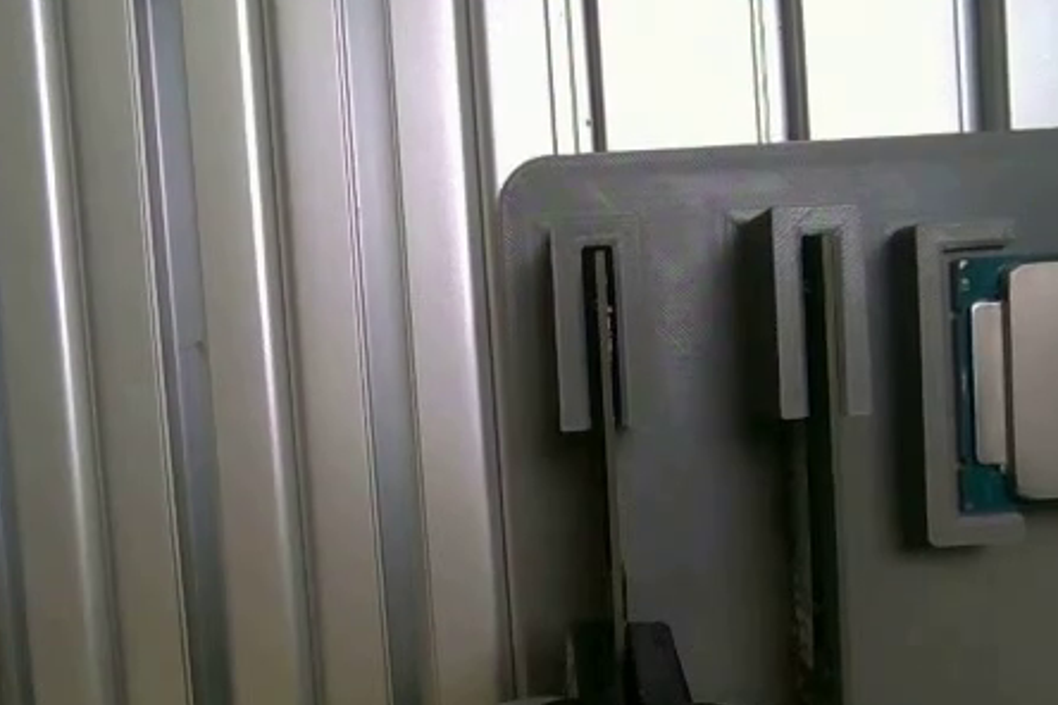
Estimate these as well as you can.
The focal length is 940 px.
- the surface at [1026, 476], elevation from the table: 0.8 in
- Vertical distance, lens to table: 7.3 in
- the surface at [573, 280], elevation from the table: 1.0 in
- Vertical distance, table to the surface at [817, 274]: 1.2 in
